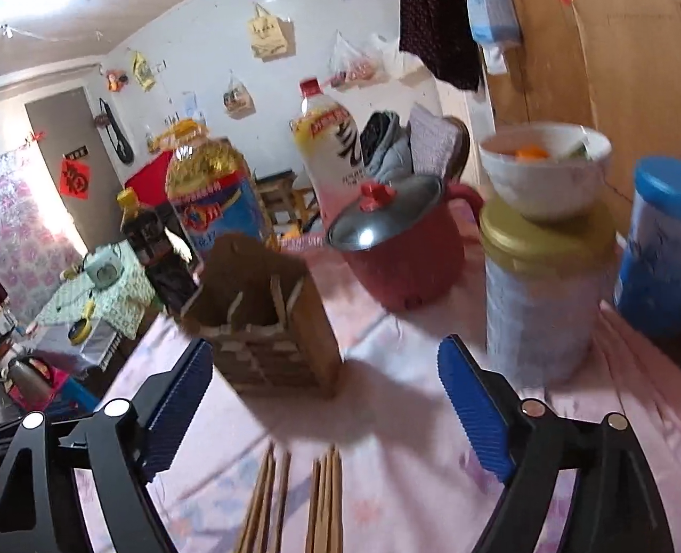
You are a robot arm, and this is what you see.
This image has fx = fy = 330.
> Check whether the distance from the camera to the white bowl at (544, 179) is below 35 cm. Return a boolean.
True
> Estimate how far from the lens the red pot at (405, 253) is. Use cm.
37 cm.
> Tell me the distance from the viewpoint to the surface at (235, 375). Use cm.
37 cm.
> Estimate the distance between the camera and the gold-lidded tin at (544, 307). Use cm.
23 cm.
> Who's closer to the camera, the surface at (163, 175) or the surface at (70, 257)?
The surface at (70, 257).
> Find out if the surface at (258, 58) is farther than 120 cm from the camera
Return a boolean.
True
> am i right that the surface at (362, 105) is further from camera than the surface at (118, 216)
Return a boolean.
False
